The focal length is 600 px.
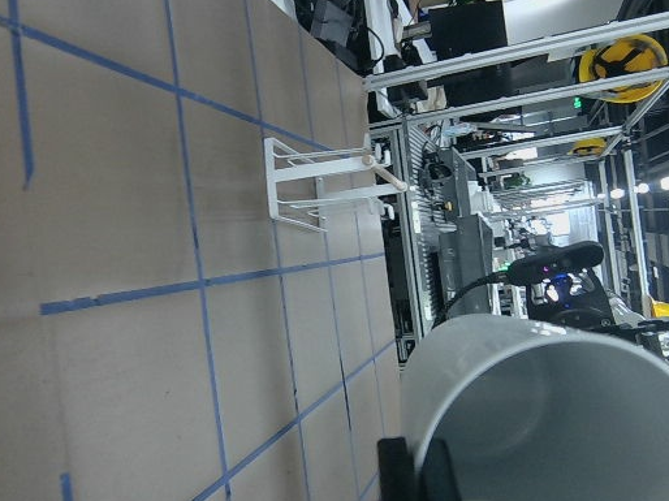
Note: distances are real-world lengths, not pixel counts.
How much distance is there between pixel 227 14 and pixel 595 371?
86.1 cm

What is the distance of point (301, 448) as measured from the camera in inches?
37.87

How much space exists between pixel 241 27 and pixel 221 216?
333 mm

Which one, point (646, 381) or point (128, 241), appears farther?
point (128, 241)

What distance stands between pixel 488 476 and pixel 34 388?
16.19 inches

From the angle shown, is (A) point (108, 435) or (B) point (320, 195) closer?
(A) point (108, 435)

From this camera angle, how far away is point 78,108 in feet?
1.91

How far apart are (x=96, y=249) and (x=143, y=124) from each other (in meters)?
0.17

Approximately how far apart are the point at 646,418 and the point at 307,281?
3.037 ft

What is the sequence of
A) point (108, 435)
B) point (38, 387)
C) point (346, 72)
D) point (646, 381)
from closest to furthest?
point (646, 381) → point (38, 387) → point (108, 435) → point (346, 72)

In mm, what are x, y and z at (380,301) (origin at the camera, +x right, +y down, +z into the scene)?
(119, 131, 1548)

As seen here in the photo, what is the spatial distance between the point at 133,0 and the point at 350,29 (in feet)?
3.00

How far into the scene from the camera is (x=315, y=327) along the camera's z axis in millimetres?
1088

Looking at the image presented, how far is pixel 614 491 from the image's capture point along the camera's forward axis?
17.0 centimetres

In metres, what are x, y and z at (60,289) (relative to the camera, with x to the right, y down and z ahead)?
(-0.235, 0.034, 0.531)

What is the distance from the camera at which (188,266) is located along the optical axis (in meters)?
0.72

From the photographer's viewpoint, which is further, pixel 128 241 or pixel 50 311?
pixel 128 241

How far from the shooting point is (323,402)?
107.4 centimetres

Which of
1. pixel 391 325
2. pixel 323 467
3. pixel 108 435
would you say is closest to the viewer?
pixel 108 435

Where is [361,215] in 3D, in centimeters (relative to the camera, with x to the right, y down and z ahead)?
(6.6, -8.6, 147.4)

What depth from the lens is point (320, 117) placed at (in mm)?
1274

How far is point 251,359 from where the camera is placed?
2.774 ft

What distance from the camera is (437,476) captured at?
0.13m
